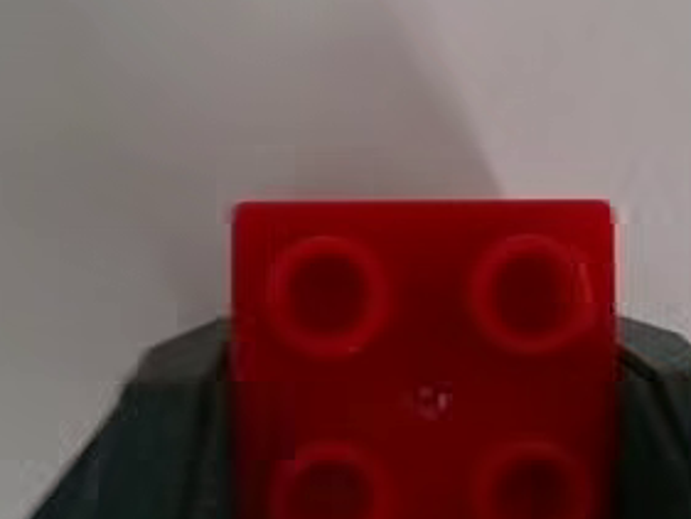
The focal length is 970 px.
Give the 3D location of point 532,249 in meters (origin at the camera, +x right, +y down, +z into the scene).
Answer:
(0.015, -0.001, 0.078)

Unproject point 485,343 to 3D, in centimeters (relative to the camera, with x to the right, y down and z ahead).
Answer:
(1.2, 0.7, 8.0)

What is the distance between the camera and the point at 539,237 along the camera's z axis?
0.078 m

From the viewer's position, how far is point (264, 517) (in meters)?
0.080

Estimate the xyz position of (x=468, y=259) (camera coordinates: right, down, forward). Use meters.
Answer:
(0.010, 0.000, 0.080)

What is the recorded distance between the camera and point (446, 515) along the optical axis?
0.079 meters

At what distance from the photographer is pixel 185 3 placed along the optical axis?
0.388 ft

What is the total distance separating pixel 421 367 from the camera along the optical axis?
0.080 metres

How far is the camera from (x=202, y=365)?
0.260 feet

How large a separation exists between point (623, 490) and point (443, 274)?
0.075ft

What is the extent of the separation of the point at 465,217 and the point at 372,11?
45 millimetres

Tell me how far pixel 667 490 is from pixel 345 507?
0.026 metres

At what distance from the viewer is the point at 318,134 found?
11.6 cm

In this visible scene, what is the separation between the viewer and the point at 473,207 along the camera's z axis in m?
0.081

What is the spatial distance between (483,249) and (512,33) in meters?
0.046

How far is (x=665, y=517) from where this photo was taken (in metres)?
0.069
